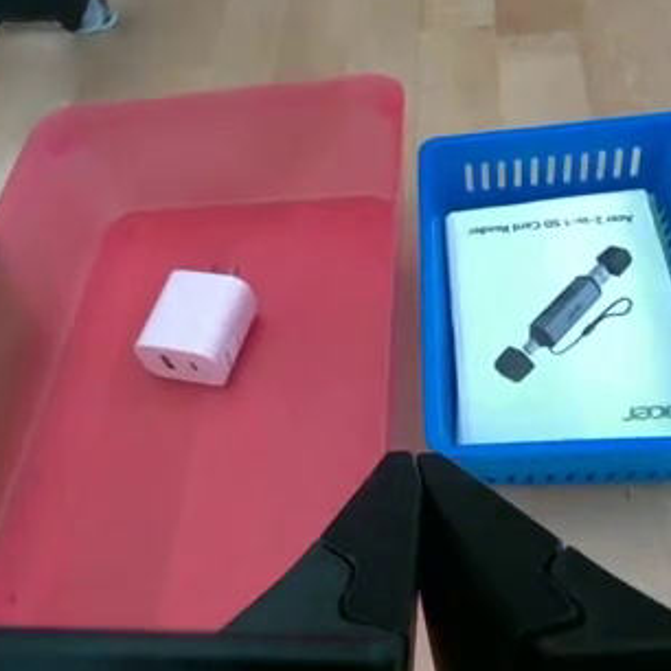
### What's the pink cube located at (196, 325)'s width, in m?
Around 0.044 m across.

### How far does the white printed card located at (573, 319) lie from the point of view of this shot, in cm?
It's 27.4 cm away.

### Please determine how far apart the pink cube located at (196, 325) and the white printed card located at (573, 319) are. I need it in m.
It's about 0.157 m.

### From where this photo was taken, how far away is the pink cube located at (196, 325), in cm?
31.2 cm or so.

